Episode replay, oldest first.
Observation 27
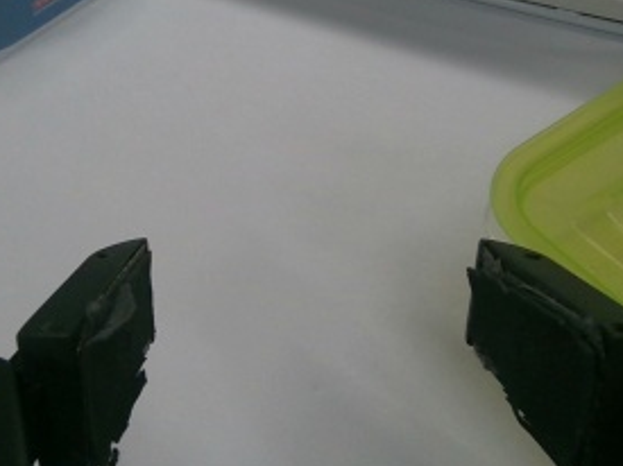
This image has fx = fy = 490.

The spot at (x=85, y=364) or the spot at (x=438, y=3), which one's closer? spot at (x=85, y=364)
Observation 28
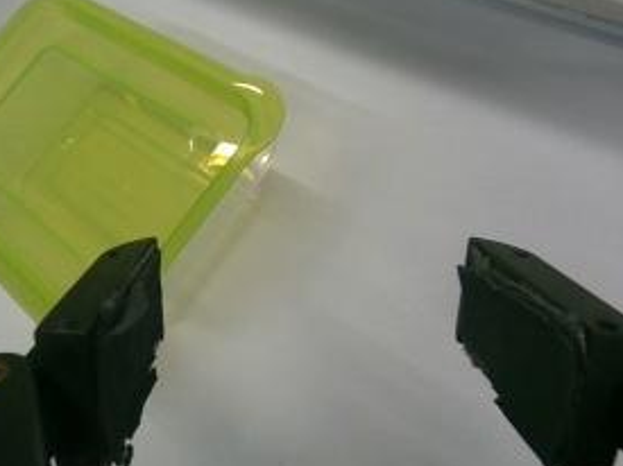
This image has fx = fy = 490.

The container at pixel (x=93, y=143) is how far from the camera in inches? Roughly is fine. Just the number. 9
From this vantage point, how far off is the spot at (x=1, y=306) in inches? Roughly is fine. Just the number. 9
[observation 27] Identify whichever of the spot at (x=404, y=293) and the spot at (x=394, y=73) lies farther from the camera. spot at (x=394, y=73)
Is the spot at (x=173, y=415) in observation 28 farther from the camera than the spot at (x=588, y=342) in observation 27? Yes
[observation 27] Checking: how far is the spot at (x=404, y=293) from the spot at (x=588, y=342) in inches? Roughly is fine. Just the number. 4
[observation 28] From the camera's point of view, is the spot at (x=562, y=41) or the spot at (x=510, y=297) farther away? spot at (x=562, y=41)
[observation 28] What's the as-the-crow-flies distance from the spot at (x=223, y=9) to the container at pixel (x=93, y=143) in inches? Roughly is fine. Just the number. 4
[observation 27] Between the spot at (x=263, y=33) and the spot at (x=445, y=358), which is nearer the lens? spot at (x=445, y=358)
